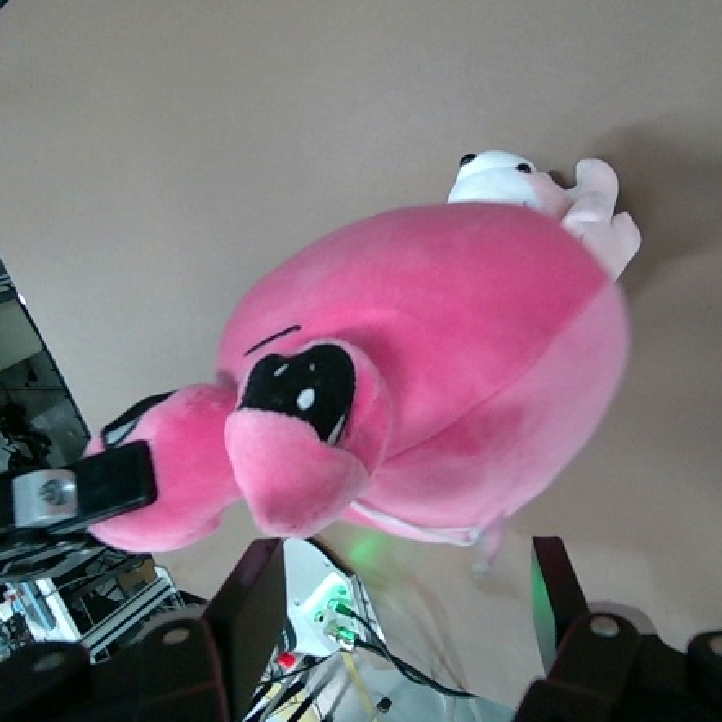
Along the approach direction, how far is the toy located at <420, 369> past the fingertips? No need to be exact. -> 6 cm
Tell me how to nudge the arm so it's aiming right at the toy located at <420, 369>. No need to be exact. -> 0 cm to the right / 4 cm up
